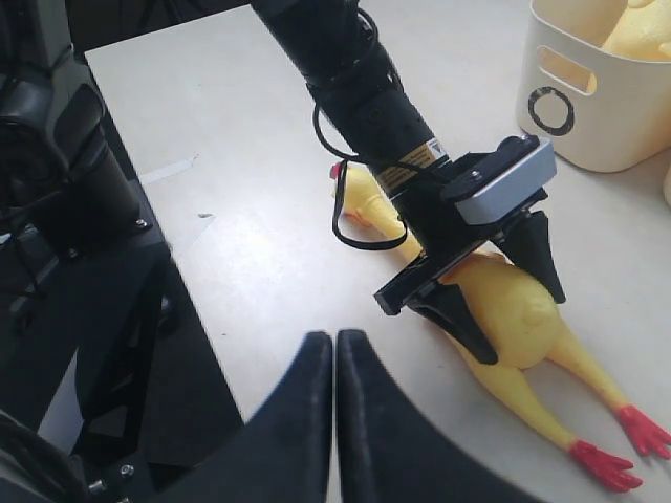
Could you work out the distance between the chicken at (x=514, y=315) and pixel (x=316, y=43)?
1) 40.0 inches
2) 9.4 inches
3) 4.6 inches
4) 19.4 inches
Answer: 2) 9.4 inches
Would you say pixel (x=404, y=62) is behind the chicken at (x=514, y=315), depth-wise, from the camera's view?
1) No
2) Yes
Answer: 2) Yes
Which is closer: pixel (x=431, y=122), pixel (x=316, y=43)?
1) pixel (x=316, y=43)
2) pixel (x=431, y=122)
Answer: 1) pixel (x=316, y=43)
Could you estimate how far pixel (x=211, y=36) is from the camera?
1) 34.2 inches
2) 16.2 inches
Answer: 1) 34.2 inches
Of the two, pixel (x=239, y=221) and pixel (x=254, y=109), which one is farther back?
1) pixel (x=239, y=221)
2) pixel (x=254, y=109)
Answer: 2) pixel (x=254, y=109)
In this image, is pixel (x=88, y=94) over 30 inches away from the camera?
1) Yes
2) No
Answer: 2) No
